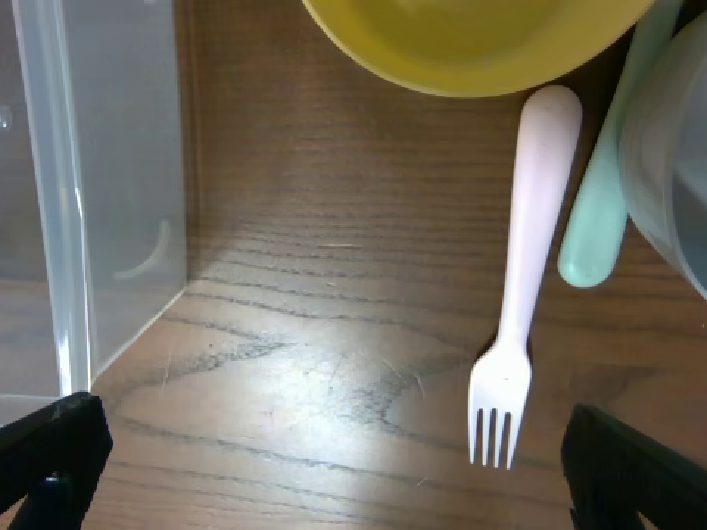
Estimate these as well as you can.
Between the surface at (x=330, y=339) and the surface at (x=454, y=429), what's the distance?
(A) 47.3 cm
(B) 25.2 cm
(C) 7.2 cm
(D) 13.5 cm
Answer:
C
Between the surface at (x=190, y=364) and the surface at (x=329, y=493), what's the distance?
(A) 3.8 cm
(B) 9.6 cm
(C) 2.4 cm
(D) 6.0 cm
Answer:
B
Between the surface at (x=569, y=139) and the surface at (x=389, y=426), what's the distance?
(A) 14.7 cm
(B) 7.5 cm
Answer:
A
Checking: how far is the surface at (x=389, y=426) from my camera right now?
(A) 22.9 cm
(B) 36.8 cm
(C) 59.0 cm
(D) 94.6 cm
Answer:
A
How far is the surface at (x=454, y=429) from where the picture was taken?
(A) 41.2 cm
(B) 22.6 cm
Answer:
B
